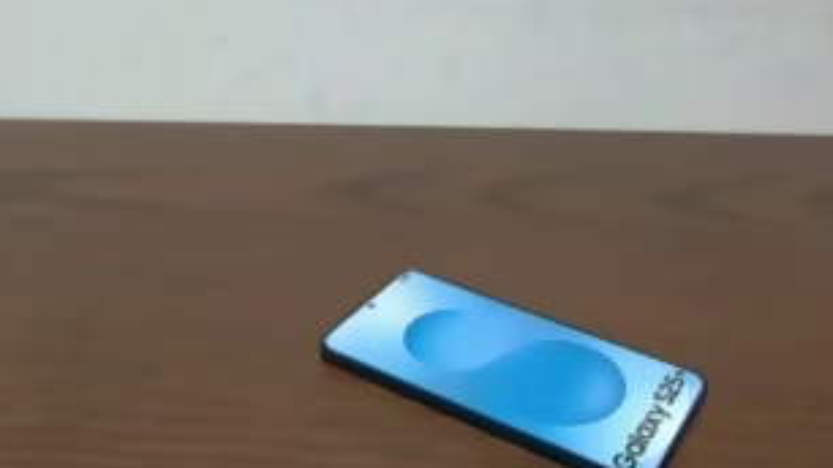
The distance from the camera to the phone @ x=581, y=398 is 37.1 centimetres.
